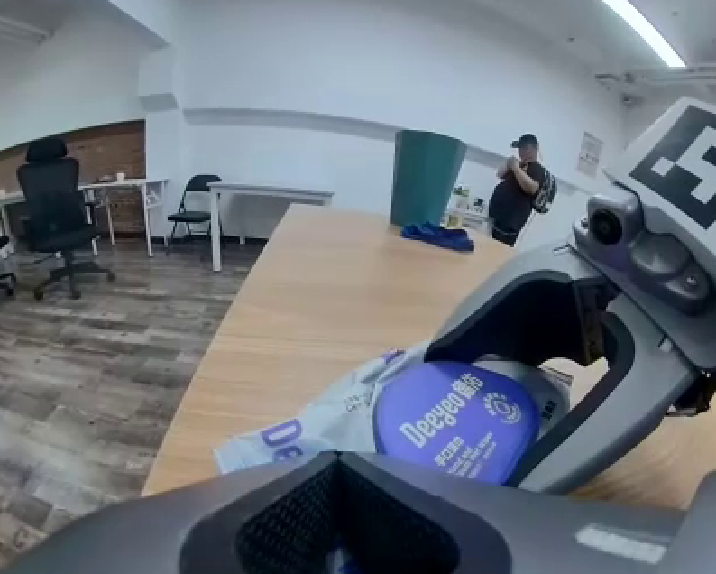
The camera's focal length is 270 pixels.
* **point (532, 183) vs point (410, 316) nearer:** point (410, 316)
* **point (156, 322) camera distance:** 1.4 meters
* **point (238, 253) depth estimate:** 2.7 meters
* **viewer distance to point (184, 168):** 2.6 meters
